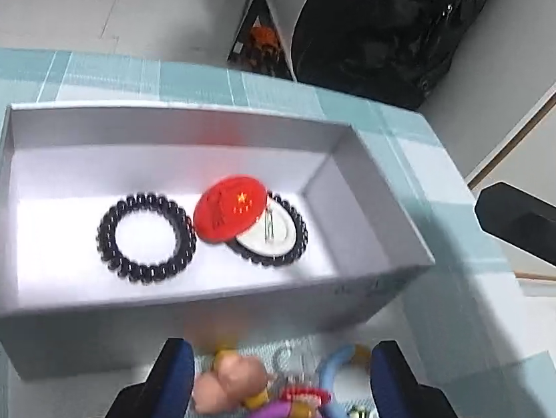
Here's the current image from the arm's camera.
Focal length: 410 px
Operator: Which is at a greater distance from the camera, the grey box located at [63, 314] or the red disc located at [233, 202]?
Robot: The red disc.
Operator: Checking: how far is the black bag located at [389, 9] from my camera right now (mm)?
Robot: 451 mm.
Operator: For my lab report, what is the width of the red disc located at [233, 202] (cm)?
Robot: 4.3 cm.
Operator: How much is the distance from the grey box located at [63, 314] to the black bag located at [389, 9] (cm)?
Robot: 51.8 cm.
